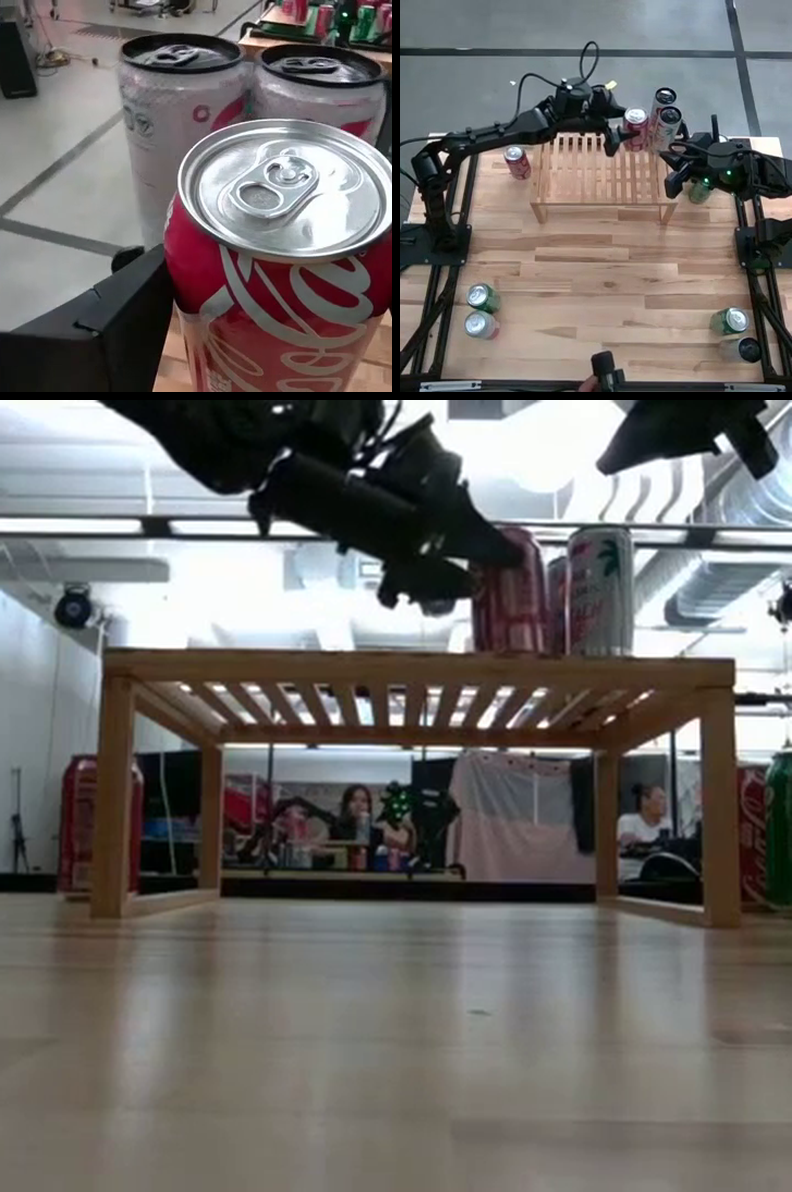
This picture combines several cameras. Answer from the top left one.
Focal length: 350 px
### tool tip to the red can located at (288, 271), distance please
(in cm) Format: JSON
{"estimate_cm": 3.4}

